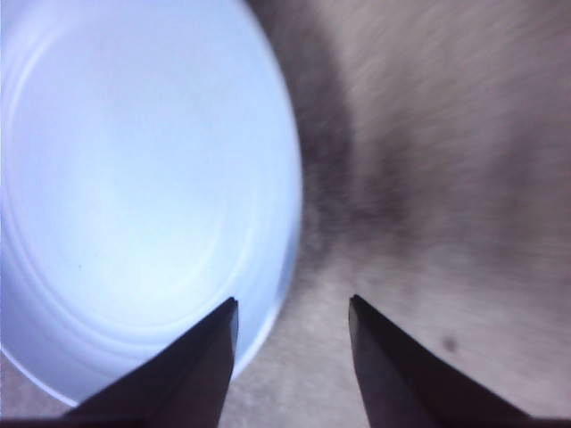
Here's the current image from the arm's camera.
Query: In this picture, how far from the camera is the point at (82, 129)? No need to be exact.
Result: 19 cm
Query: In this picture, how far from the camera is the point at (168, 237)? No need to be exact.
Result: 18 cm
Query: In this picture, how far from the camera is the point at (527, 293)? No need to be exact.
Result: 13 cm
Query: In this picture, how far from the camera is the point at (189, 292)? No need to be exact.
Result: 18 cm
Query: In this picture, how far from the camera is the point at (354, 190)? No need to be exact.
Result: 14 cm
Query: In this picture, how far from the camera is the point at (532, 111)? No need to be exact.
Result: 12 cm
